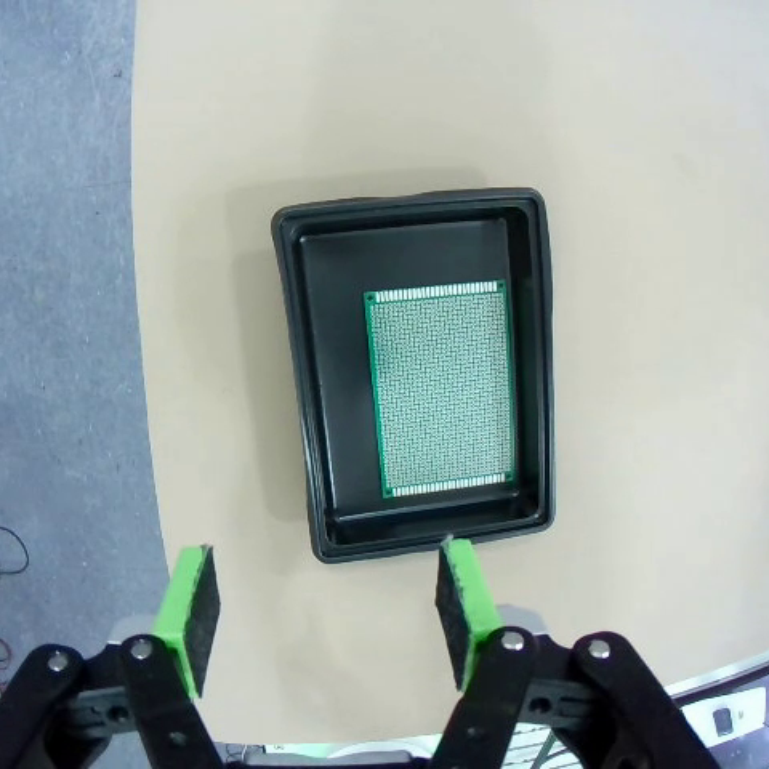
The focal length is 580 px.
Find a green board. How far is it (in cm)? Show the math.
Location: (439, 337)
Edge pixels: (434, 287), (453, 488)
Size in the image = √((453 − 434)² + (488 − 287)²) = 202 px
Real size ≈ 11.8 cm
Depth = focal length × real size ÷ size in the image = 580 × 11.8 ÷ 202 = 33.9 cm
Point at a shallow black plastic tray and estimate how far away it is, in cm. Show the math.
Location: (343, 249)
Edge pixels: (297, 386), (549, 354)
Size in the image = √((549 − 297)² + (386 − 354)²) = 254 px
Real size ≈ 13.3 cm
Depth = focal length × real size ÷ size in the image = 580 × 13.3 ÷ 254 = 30.4 cm
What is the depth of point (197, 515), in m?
0.335
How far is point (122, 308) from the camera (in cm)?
115.9
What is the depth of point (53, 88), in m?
1.034
